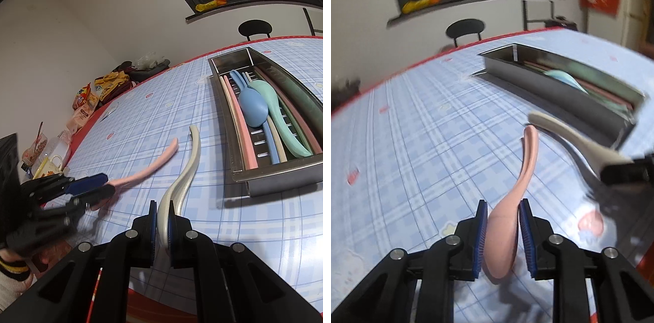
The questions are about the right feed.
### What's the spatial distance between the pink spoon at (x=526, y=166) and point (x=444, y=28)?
About 127.3 cm

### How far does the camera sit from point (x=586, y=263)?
About 6.4 cm

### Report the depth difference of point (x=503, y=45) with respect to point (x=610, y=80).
About 24.3 cm

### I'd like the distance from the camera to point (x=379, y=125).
About 27.1 cm

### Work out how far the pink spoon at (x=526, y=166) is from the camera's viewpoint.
About 16.9 cm

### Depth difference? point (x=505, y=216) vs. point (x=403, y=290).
About 6.8 cm

